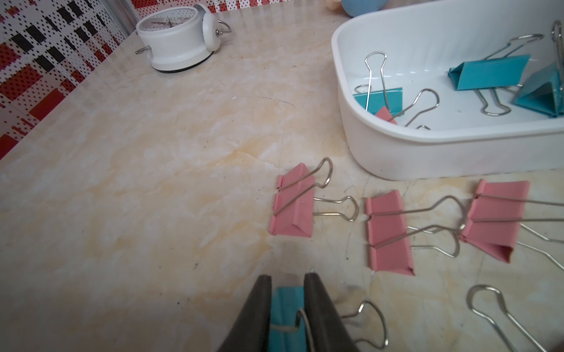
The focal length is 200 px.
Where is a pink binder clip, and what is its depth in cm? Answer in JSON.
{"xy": [390, 250], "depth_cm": 12.9}
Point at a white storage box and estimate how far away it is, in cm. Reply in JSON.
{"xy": [437, 34], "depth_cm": 21.0}
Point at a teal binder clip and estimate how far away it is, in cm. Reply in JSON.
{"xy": [494, 72], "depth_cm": 19.9}
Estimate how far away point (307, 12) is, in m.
0.384
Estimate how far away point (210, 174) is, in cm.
20.2
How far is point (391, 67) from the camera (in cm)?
23.3
